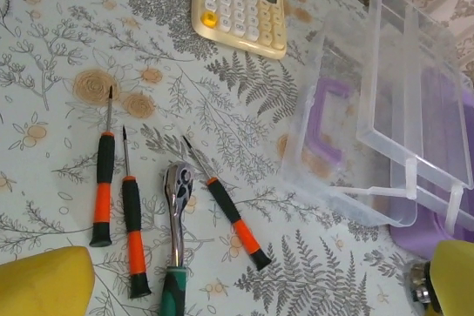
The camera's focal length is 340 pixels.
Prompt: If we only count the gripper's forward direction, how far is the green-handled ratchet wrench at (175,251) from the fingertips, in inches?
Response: About 5.3 in

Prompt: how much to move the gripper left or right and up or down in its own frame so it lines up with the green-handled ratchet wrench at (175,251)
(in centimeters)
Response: Left 6.7 cm, down 13.0 cm

